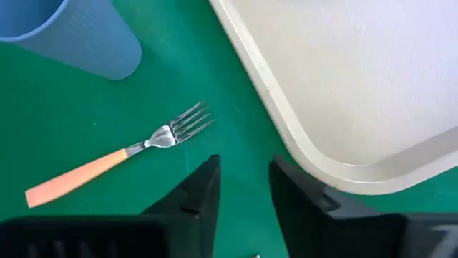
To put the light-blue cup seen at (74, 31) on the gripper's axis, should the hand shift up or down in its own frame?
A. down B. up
B
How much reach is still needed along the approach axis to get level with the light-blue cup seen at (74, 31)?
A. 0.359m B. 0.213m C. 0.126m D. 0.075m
D
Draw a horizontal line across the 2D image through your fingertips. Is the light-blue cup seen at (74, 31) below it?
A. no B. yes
A
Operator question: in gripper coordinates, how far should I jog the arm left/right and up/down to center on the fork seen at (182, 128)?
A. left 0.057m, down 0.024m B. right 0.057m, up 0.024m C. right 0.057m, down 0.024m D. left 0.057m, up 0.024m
A
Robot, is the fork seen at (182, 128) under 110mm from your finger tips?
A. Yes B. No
B
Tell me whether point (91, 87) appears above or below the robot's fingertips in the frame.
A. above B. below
A
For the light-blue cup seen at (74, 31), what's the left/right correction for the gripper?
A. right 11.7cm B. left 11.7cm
B
